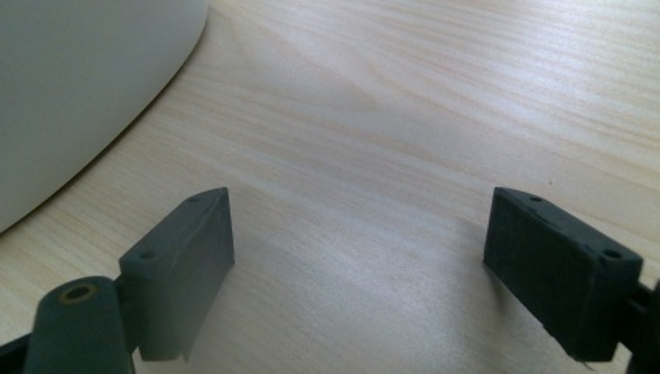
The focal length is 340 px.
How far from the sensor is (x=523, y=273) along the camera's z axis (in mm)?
78

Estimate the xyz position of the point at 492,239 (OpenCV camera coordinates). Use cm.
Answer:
(4.3, 1.4, 8.9)

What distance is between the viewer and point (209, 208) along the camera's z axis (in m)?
0.079

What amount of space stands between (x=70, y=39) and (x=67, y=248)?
6.5 cm

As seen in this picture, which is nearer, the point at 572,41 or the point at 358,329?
the point at 358,329

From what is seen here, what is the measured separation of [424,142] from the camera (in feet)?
0.423

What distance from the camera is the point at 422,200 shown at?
0.386 feet

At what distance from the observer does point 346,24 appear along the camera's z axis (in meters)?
0.160

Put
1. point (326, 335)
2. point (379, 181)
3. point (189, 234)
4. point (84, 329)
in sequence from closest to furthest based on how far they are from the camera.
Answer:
point (84, 329)
point (189, 234)
point (326, 335)
point (379, 181)

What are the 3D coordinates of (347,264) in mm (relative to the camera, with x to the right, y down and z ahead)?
(6, 24, 107)

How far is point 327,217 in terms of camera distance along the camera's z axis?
11.4 cm

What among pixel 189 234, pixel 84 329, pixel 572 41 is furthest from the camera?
pixel 572 41

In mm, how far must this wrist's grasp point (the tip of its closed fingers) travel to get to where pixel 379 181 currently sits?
15

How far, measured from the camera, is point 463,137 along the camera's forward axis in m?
0.130

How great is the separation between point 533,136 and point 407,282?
0.078 m

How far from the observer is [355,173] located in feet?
0.401

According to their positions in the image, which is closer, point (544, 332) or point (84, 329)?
point (84, 329)

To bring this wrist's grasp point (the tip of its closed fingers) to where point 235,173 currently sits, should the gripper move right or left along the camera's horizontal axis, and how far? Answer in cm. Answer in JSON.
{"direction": "left", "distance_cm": 4.2}

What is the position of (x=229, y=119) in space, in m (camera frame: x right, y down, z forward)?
(-0.039, -0.026, 0.133)

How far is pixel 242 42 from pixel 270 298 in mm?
114

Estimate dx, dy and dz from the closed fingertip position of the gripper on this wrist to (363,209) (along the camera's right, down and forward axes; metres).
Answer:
(0.003, 0.001, 0.003)

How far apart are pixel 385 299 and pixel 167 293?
0.209 feet

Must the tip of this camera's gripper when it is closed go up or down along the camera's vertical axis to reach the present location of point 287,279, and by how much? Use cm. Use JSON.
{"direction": "down", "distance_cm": 2.2}

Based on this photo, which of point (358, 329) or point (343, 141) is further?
point (343, 141)

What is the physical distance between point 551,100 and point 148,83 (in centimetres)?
16.4

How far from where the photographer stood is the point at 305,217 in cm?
11.4

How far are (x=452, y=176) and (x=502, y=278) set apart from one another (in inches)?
1.73
